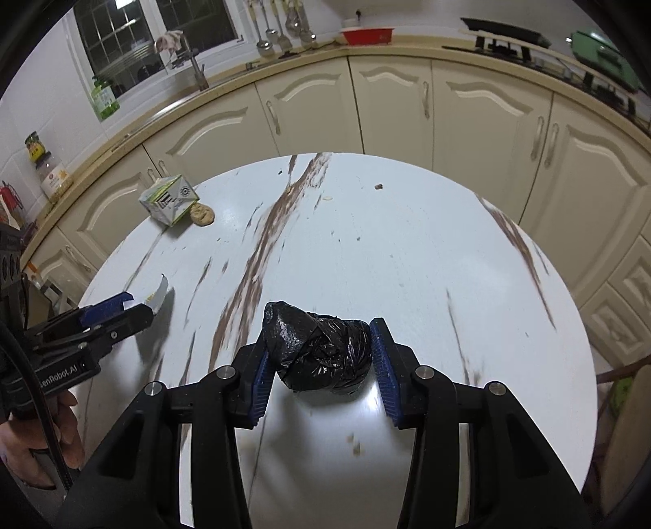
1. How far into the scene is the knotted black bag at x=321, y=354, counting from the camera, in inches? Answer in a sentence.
The estimated depth of the knotted black bag at x=321, y=354 from the camera is 3.7in.
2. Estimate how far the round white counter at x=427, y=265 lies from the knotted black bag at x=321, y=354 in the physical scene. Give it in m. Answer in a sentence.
Going straight from the knotted black bag at x=321, y=354 to the round white counter at x=427, y=265 covers 0.110m.
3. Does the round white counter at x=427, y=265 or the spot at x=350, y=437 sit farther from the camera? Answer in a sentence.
Comparing the spot at x=350, y=437 and the round white counter at x=427, y=265, the more distant object is the round white counter at x=427, y=265.
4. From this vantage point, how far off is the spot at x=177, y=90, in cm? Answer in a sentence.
The camera is separated from the spot at x=177, y=90 by 91.3cm.
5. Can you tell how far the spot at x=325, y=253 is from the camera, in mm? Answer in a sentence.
The depth of the spot at x=325, y=253 is 195mm.
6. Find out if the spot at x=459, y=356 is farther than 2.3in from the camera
yes
